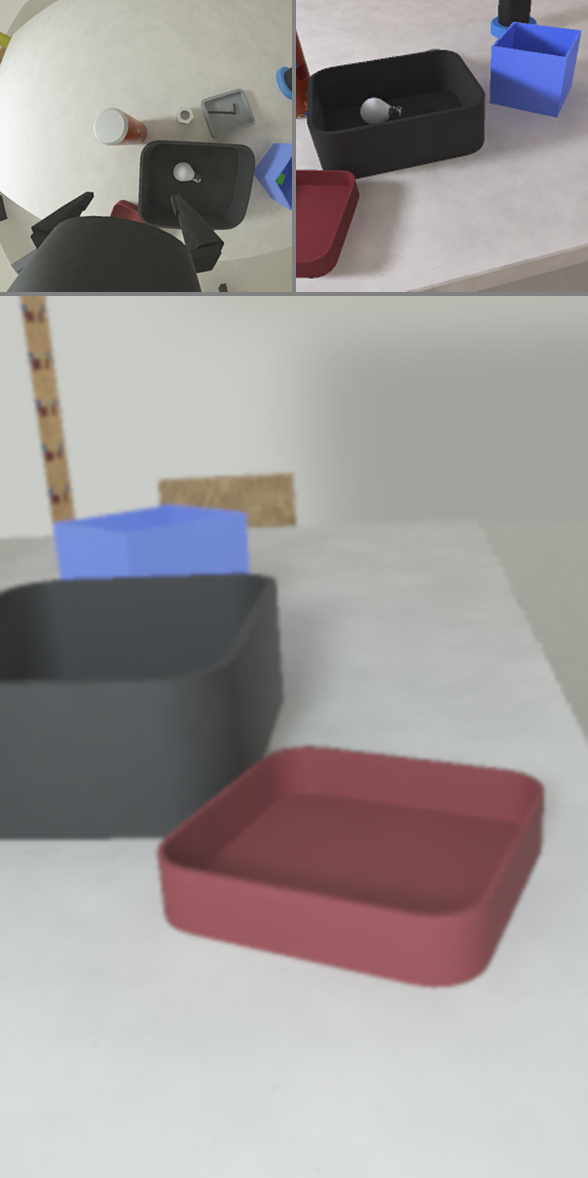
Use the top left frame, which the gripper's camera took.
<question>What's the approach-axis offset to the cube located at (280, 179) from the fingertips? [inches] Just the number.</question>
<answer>4.3</answer>
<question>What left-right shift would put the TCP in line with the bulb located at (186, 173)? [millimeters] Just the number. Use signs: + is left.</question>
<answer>-85</answer>
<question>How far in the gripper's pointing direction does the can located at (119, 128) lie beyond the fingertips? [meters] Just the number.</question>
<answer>0.087</answer>
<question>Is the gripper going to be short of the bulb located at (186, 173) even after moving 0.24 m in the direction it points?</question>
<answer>No</answer>
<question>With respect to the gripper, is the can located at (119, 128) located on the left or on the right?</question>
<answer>left</answer>
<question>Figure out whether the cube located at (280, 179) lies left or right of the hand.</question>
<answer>right</answer>
